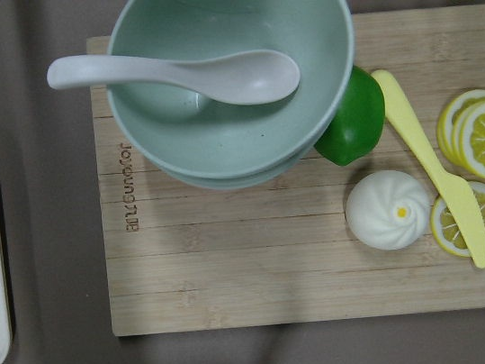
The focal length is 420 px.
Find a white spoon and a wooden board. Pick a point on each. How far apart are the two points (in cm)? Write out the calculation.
White spoon: pixel (258, 76), depth: about 25.2 cm
Wooden board: pixel (264, 254), depth: about 33.3 cm
Offset in the image plane: about 11.7 cm
Depth offset = 33.3 - 25.2 = 8.1 cm
Total distance = sqrt(offset in the image plane^2 + depth offset^2) = sqrt(11.7^2 + 8.1^2) = 14.2 cm
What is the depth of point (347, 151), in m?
0.289
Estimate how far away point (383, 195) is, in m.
0.298
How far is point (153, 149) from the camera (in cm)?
23.5
